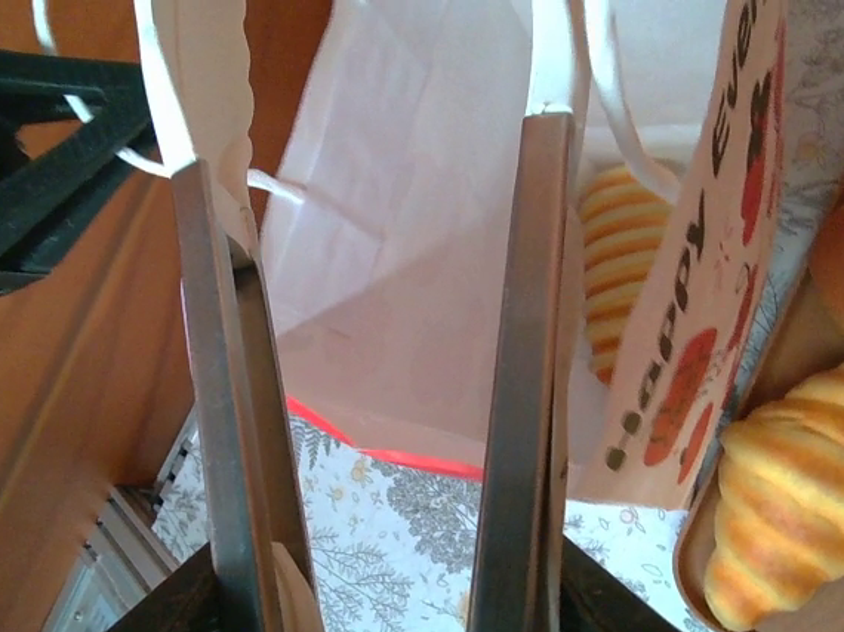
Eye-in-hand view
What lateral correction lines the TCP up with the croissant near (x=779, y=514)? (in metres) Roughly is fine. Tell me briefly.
Approximately 0.19 m to the right.
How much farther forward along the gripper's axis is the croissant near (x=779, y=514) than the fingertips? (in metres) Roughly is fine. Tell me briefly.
Around 0.13 m forward.
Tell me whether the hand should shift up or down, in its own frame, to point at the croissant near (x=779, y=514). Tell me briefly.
Move down.
